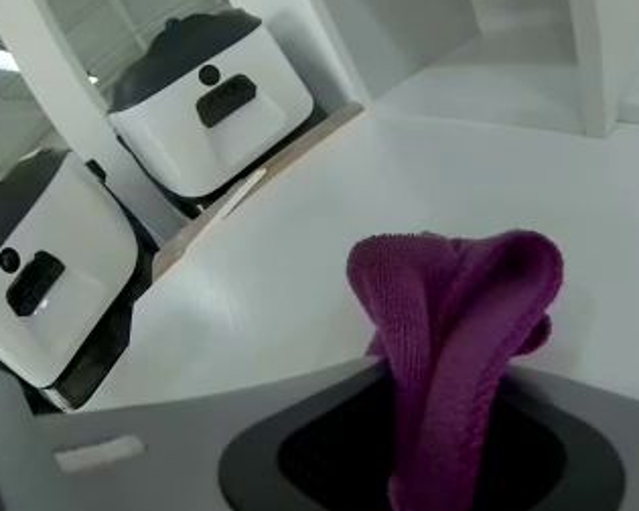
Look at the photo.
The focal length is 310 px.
The scene depth at the surface at (412,242) is 95 millimeters.
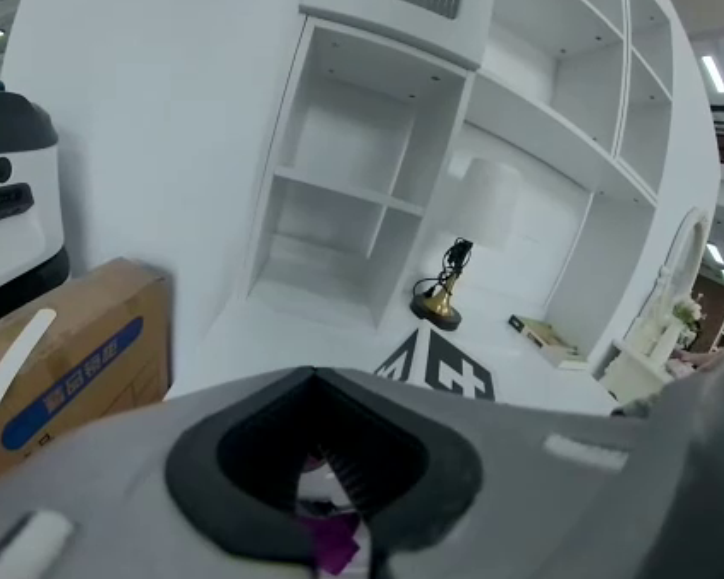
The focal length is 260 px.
The scene depth at the surface at (96,395) is 348 millimeters.
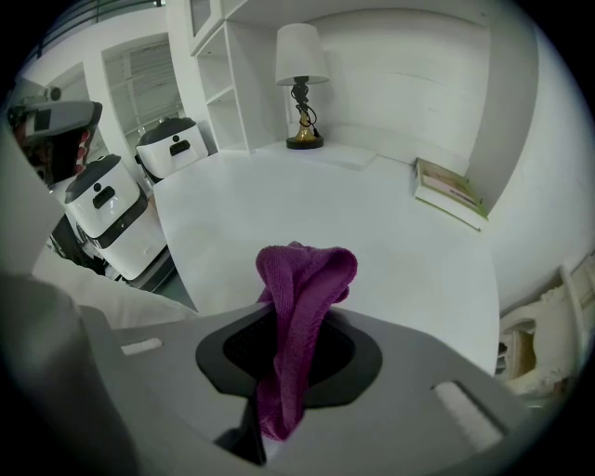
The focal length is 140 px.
The scene depth at the surface at (339,238) is 173 millimeters.
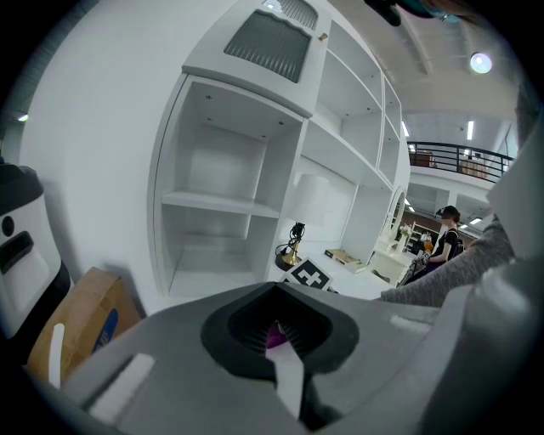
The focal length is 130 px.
The scene depth at the surface at (375,238) is 652 millimeters.
